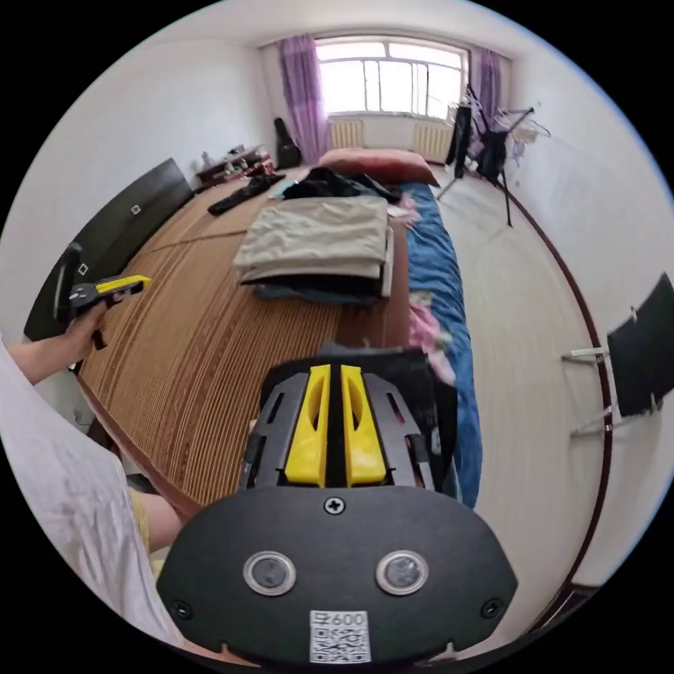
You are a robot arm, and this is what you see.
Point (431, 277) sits 0.395 metres from the camera.
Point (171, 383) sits 0.341 metres from the camera.
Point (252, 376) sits 0.330 metres from the camera.
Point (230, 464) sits 0.256 metres from the camera.
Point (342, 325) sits 0.359 metres from the camera.
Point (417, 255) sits 0.435 metres from the camera.
